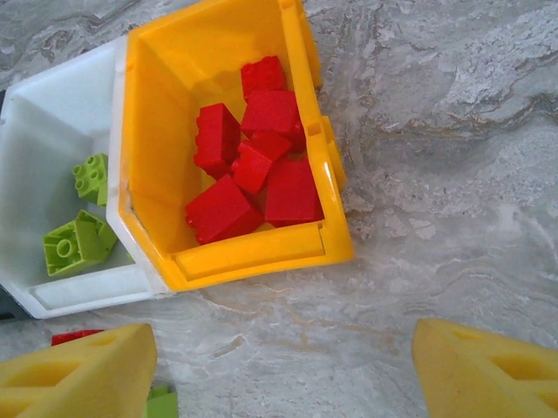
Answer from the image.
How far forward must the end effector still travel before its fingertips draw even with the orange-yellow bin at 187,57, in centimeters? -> ~21.2cm.
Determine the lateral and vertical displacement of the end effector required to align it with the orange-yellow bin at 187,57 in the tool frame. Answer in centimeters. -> Left: 7.1cm, then up: 6.7cm.
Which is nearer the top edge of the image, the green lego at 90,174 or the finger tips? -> The green lego at 90,174.
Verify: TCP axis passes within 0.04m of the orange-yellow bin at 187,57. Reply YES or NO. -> NO.
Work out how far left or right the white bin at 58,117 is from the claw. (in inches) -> Left: 7.7in.
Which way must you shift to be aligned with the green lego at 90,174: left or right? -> Left.
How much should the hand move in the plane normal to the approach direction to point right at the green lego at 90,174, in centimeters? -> Left: 16.2cm, then down: 2.4cm.
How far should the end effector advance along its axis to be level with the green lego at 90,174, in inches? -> ~8.1in.
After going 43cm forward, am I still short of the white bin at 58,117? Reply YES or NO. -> NO.
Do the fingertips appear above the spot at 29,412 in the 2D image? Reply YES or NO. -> YES.
